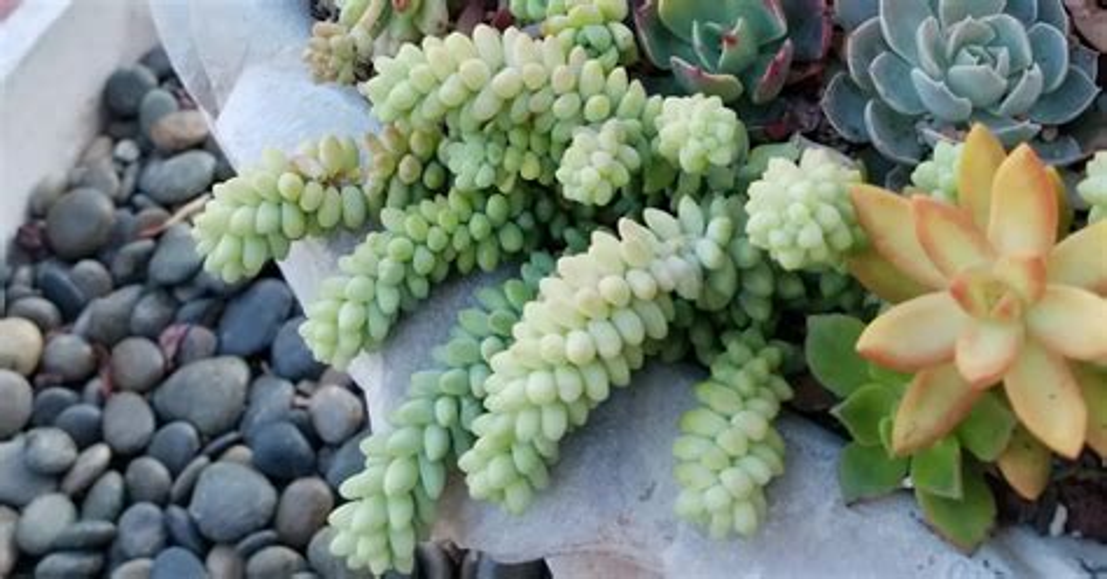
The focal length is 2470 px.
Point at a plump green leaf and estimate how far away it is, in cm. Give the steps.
Position in the image: (961, 512)
Endpoints: (928, 519), (993, 505)
Size in the image = sqrt((993 - 928)^2 + (519 - 505)^2) = 66 px
Real size ≈ 1.9 cm
Depth = focal length * real size / size in the image = 2470 * 1.9 / 66 = 71.1 cm
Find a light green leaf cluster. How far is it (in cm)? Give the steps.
Position in the image: (592, 339)
Endpoints: (468, 482), (720, 201)
Size in the image = sqrt((720 - 468)^2 + (482 - 201)^2) = 377 px
Real size ≈ 10.8 cm
Depth = focal length * real size / size in the image = 2470 * 10.8 / 377 = 70.8 cm
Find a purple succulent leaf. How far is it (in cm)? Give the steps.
Position in the image: (706, 80)
Endpoints: (673, 68), (741, 94)
Size in the image = sqrt((741 - 673)^2 + (94 - 68)^2) = 73 px
Real size ≈ 2.2 cm
Depth = focal length * real size / size in the image = 2470 * 2.2 / 73 = 74.4 cm
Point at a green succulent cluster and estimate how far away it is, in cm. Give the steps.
Position in the image: (732, 440)
Endpoints: (711, 535), (755, 332)
Size in the image = sqrt((755 - 711)^2 + (535 - 332)^2) = 208 px
Real size ≈ 6.0 cm
Depth = focal length * real size / size in the image = 2470 * 6.0 / 208 = 71.2 cm
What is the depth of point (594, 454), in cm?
74.5
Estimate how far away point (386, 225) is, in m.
0.774
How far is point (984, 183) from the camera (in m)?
0.695
